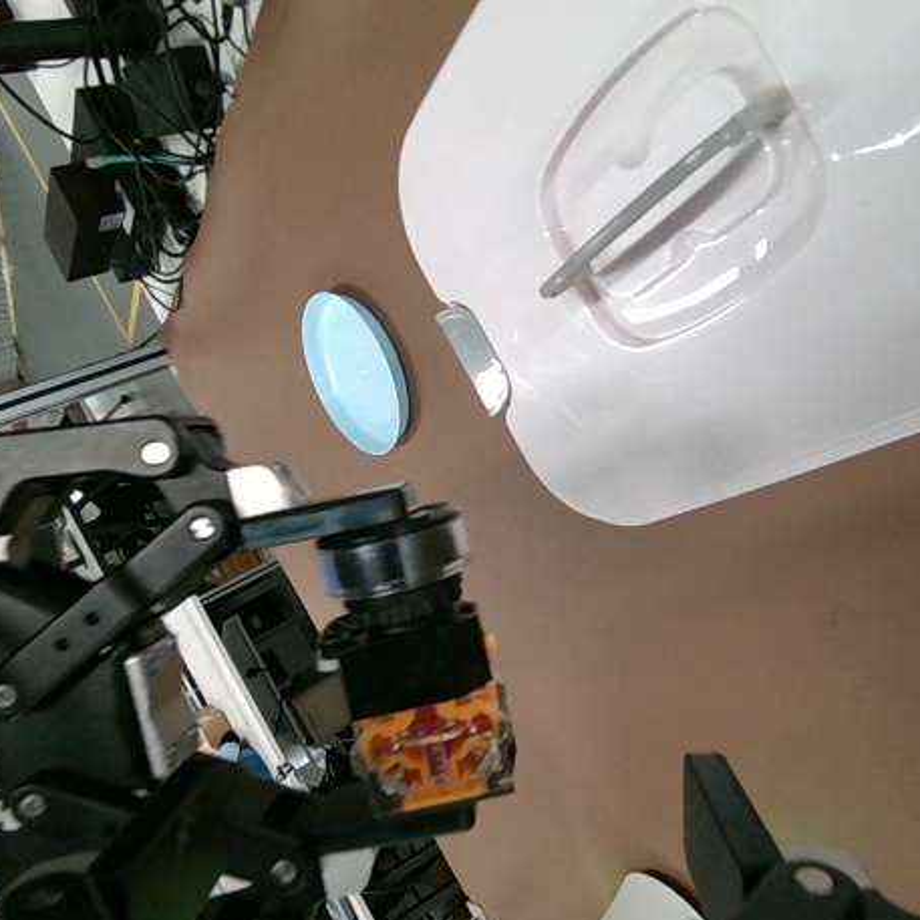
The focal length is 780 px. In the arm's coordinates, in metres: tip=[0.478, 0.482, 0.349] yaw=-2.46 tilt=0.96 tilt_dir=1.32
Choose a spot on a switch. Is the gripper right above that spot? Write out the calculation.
Switch: pixel (417, 675)
Spot straight below the gripper: (897, 435)
Gap right in the picture ≈ -0.024 m
Gap up in the picture ≈ 0.002 m
Picture right, in the arm's axes = (cos(yaw), sin(yaw)) = (cos(-2.46), sin(-2.46)) = (-0.777, -0.630)
Picture up, in the arm's axes = (-sin(yaw), cos(yaw)) = (0.630, -0.777)
Move = gap right · picture right + gap up · picture up = -0.024 · (-0.777, -0.630) + 0.002 · (0.630, -0.777) = (0.020, 0.014) m
Target = tip + move = (0.478, 0.482) + (0.020, 0.014) = (0.498, 0.496) m
Length of the move = √(0.020² + 0.014²) = 0.024 m
Lined up (within 0.02 m)? 0.024 ≥ 0.02, so no
